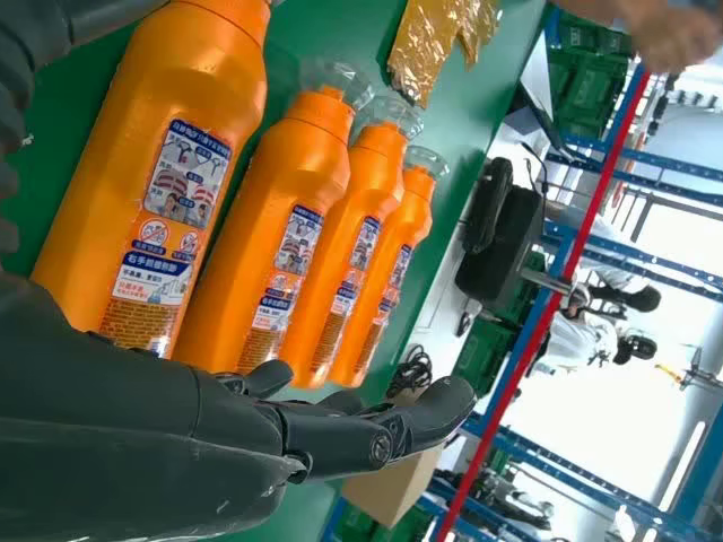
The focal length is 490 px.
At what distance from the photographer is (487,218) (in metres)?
0.89

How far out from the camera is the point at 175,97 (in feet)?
0.80

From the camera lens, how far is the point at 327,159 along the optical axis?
36.4 centimetres

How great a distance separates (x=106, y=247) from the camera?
24.0 cm

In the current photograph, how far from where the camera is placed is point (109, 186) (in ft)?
0.78

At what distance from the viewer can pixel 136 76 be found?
0.24 meters

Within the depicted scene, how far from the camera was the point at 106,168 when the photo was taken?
0.780ft

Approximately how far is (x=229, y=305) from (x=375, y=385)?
55.9cm

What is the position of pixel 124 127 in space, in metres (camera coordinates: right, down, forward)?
(-0.118, -0.072, 0.238)

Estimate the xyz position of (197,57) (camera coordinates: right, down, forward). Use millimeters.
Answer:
(-82, -107, 241)

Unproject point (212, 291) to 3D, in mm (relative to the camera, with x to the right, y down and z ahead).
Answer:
(-106, 15, 344)

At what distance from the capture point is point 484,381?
8.687ft

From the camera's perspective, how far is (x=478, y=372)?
2629 millimetres
